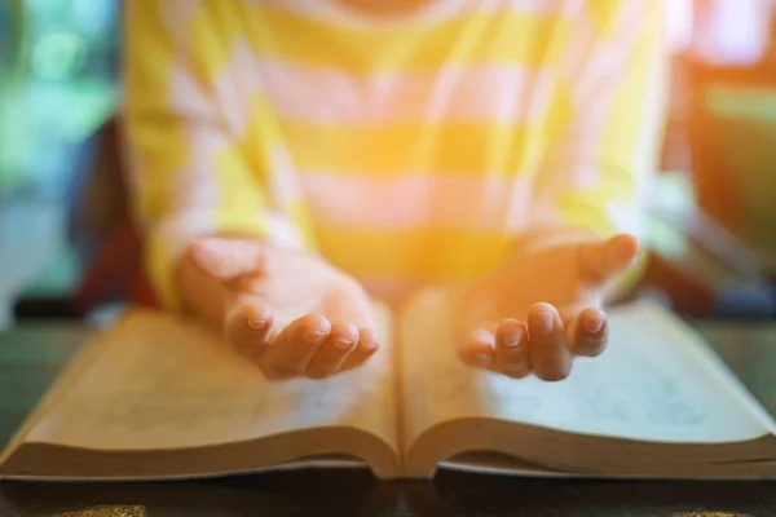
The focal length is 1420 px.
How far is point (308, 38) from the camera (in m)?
0.81
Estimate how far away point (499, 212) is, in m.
0.82
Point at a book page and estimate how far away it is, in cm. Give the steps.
Position in the image: (204, 393)
Opposite edges: (57, 396), (393, 393)
Span in the image = √((393 - 57)² + (396 - 393)²) = 336 px
True span ≈ 15.0 cm
Distance from the camera = focal length · true span / span in the image = 1420 · 15.0 / 336 = 63.4 cm
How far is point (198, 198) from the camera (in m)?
0.76
